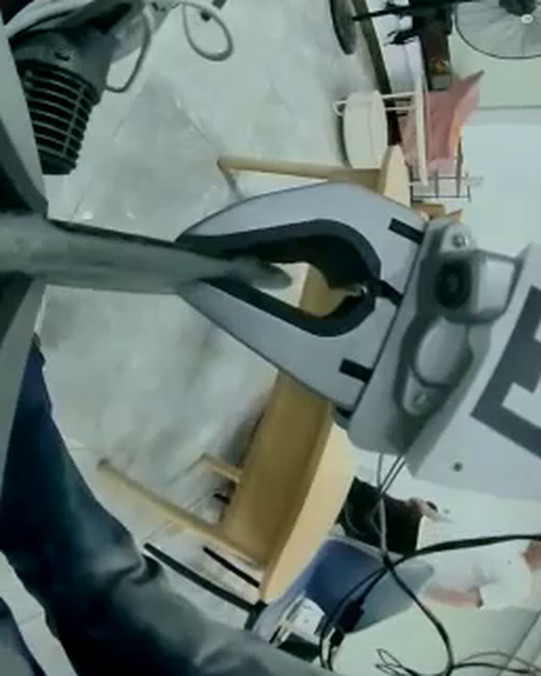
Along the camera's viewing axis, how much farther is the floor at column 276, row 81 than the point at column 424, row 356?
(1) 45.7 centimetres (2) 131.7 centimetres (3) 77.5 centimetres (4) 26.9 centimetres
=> 3
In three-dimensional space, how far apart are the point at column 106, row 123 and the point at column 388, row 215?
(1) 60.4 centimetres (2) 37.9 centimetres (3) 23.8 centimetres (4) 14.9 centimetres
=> 1
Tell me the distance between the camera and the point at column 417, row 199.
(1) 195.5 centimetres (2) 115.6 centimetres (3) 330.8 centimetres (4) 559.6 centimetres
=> 3
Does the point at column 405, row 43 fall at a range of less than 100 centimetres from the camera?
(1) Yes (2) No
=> 2
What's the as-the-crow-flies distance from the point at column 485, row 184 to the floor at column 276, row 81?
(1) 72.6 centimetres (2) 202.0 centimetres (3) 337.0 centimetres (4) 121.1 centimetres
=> 3
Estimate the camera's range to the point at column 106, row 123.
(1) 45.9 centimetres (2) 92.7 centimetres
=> 1
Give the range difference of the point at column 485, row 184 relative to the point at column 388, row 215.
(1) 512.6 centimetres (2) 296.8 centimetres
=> 2
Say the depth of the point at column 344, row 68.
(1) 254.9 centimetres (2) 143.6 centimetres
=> 2
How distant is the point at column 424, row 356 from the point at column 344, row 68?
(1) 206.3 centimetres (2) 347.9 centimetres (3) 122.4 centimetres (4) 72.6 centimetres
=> 1
